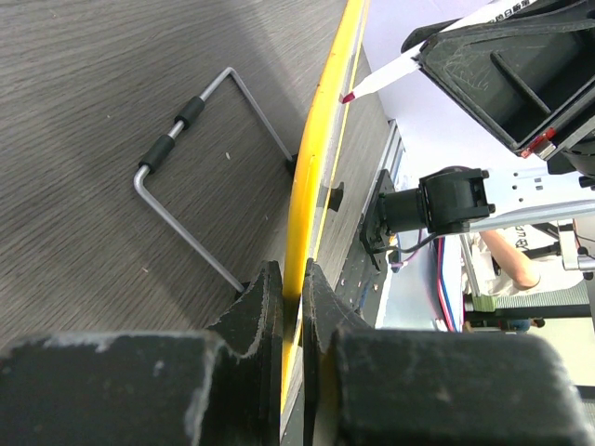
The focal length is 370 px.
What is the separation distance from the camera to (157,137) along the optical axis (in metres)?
0.222

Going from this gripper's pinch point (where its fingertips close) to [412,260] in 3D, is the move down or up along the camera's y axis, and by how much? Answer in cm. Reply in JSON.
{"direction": "down", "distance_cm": 5.0}

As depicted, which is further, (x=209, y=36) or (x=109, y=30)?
(x=209, y=36)

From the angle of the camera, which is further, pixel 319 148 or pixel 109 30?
pixel 109 30

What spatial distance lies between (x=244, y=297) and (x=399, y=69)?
0.138m

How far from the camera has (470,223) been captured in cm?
51.4

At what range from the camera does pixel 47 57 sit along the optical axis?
0.173 meters

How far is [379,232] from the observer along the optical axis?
527 mm

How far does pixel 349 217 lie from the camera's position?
469 millimetres

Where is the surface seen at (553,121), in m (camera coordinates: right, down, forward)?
(0.137, -0.056, 0.194)

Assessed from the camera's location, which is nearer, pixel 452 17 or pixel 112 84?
pixel 112 84

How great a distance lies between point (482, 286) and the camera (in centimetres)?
148.7

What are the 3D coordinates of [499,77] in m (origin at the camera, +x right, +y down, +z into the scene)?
(0.103, -0.076, 0.185)

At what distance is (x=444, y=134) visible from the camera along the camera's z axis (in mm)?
790

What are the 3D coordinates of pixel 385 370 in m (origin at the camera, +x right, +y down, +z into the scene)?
(0.008, 0.013, 0.032)

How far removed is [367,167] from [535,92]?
1.270 ft

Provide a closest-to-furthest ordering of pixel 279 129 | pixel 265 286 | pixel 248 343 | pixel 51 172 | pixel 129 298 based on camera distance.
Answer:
pixel 248 343 < pixel 265 286 < pixel 51 172 < pixel 129 298 < pixel 279 129

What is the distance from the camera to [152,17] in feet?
0.770

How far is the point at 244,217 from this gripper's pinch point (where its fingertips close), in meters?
0.140

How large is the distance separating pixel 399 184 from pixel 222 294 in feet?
1.822

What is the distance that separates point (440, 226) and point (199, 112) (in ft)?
1.226

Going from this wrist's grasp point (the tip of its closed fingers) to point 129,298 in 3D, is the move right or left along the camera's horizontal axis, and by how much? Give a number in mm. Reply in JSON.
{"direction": "left", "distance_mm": 84}

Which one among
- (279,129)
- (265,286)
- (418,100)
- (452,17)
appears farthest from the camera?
(418,100)

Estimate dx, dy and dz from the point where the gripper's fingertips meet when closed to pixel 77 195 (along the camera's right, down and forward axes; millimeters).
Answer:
(-103, -32, 24)

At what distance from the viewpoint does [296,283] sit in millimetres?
108

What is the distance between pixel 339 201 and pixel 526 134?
0.671 ft

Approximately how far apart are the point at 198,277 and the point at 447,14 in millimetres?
657
